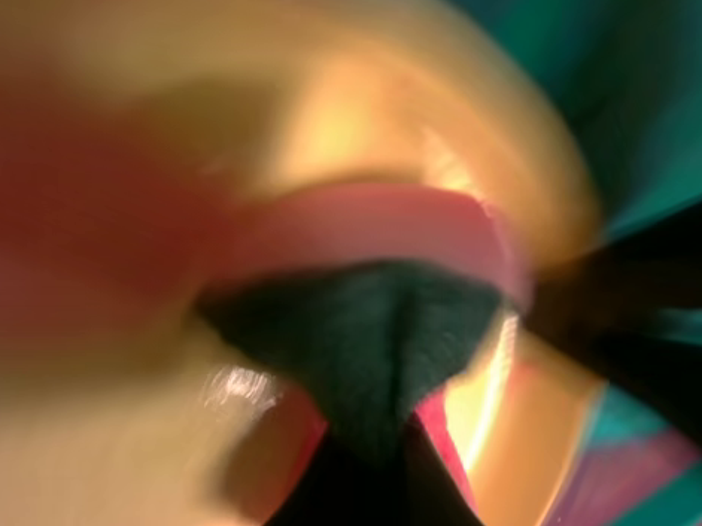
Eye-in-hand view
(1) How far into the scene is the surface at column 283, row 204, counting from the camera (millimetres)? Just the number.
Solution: 99
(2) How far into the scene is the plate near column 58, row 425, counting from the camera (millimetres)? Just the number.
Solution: 102
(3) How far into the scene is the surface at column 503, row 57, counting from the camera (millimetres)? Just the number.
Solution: 101
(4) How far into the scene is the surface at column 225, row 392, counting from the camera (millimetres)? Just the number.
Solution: 106
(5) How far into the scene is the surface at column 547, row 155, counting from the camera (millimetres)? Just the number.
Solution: 116
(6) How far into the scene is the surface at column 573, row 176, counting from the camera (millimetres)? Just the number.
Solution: 120
